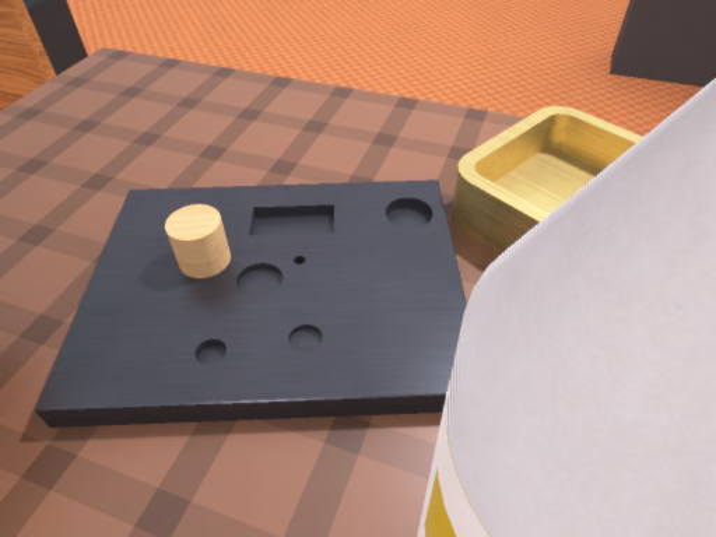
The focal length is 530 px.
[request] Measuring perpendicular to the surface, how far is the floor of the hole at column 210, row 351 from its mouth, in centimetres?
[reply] 0.5 cm.
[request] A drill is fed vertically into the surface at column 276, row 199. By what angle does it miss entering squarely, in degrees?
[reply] 1 degree.
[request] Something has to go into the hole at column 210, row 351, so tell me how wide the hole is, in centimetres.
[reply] 1.3 cm.
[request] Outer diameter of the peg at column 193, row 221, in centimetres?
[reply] 2.5 cm.
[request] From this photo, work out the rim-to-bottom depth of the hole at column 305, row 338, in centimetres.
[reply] 0.3 cm.
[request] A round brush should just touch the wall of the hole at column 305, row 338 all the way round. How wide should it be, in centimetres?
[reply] 1.5 cm.
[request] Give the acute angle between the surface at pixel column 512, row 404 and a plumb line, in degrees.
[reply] 25 degrees.
